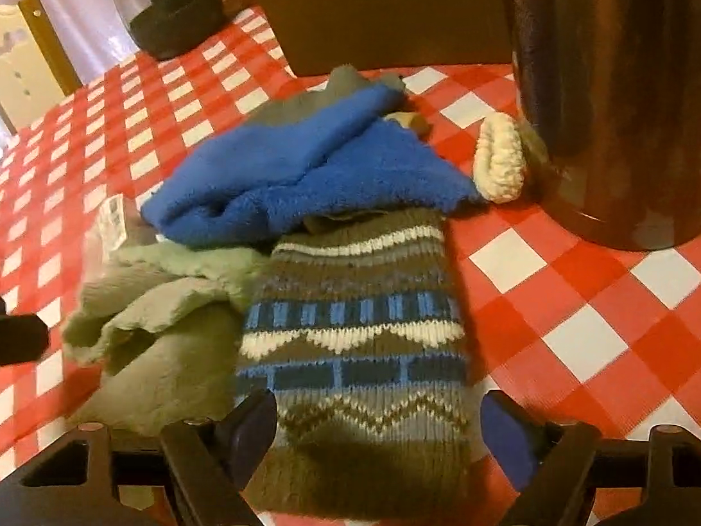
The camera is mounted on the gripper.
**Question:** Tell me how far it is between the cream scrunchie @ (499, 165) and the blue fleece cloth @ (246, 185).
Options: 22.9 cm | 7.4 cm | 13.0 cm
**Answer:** 13.0 cm

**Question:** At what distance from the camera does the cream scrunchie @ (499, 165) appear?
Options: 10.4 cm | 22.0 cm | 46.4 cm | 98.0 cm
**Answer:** 22.0 cm

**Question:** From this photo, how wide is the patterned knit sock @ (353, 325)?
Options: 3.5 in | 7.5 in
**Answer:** 3.5 in

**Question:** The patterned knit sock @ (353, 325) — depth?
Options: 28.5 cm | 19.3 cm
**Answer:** 19.3 cm

